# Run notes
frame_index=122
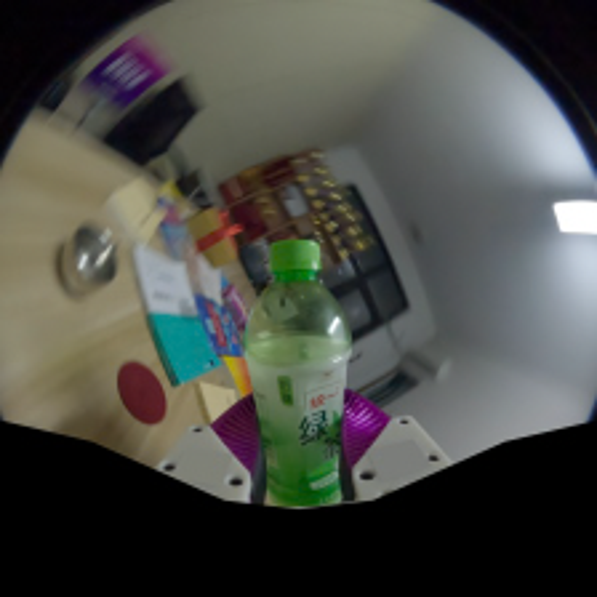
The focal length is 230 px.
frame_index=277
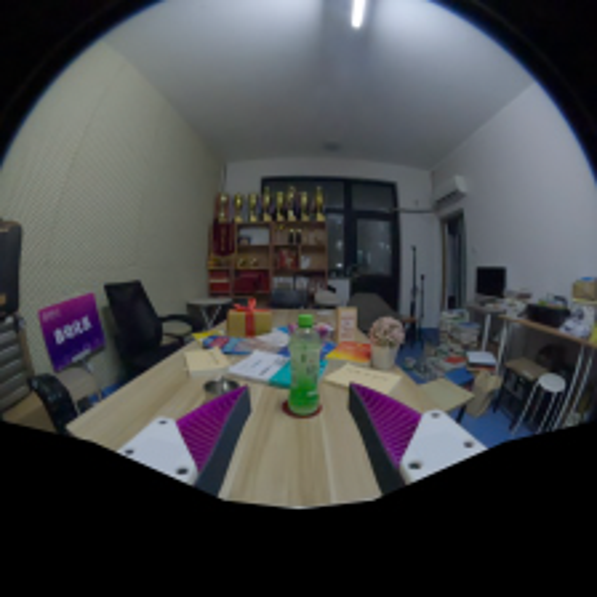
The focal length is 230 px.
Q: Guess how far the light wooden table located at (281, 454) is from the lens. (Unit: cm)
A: 32.1 centimeters
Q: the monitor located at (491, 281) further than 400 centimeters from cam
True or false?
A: False
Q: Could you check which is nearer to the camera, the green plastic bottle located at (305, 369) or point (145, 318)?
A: The green plastic bottle located at (305, 369)
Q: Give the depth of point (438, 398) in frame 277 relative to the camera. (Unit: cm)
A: 90.2 centimeters
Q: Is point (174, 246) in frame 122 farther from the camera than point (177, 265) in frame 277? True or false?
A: False
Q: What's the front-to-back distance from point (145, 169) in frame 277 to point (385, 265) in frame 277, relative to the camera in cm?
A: 193.3 centimeters
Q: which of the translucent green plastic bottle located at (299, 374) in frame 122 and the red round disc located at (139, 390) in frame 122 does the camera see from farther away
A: The red round disc
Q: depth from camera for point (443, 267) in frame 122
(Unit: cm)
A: 279.9 centimeters
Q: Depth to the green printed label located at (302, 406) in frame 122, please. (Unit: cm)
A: 9.5 centimeters
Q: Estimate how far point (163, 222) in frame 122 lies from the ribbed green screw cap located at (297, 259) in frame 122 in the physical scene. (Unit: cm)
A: 55.9 centimeters
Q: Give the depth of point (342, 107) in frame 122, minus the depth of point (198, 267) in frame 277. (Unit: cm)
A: -106.4 centimeters
